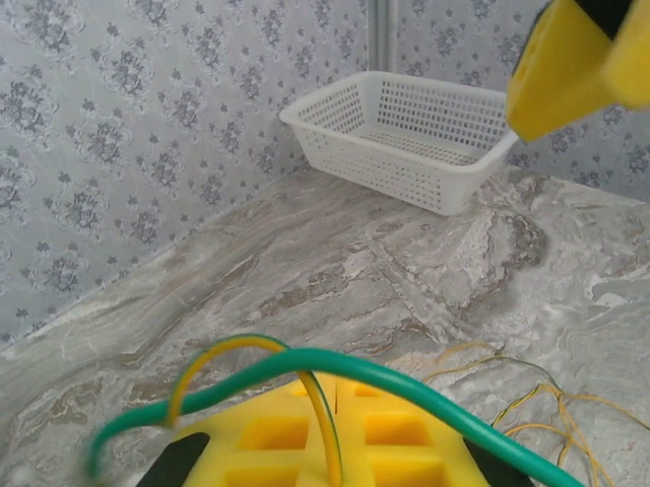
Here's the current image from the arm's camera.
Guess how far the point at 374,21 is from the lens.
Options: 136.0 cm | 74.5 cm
74.5 cm
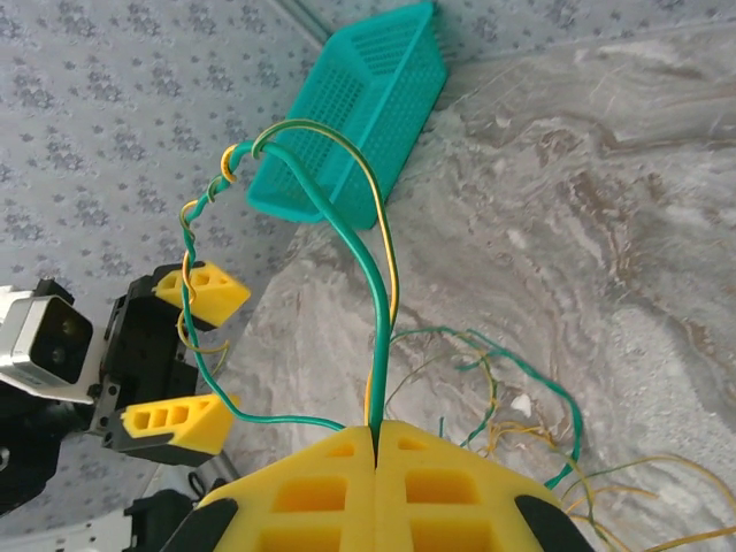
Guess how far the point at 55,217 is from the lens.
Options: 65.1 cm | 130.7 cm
65.1 cm
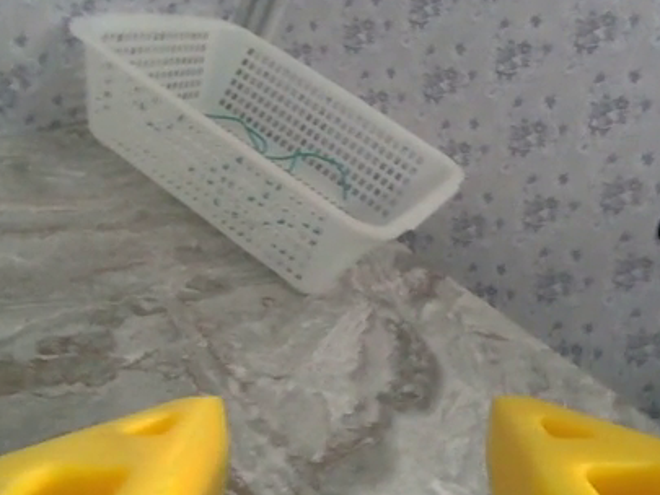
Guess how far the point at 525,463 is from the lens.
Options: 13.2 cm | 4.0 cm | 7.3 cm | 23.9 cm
7.3 cm
